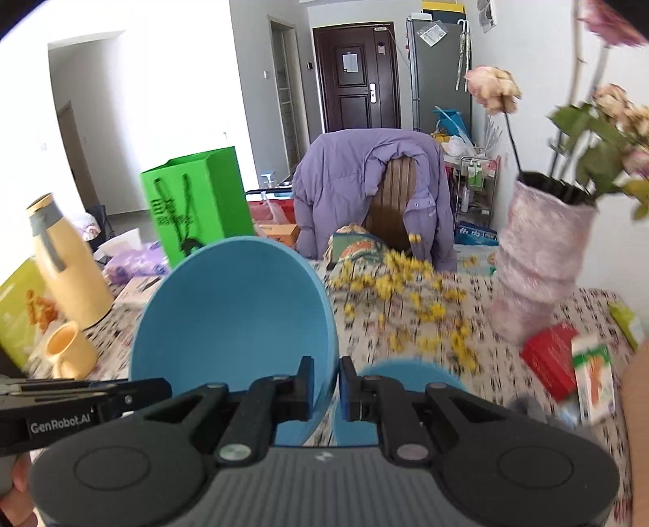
Which one's further back, the surface at (271, 61) or the surface at (448, 258)?
surface at (271, 61)
Which of these is closer to the viewer: the surface at (190, 73) or the bowl at pixel (235, 308)?
bowl at pixel (235, 308)
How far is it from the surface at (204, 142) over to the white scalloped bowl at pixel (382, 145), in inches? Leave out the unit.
White scalloped bowl not visible
Need depth of the surface at (307, 494) from the camera. [inches] Leave out the unit.
1.8
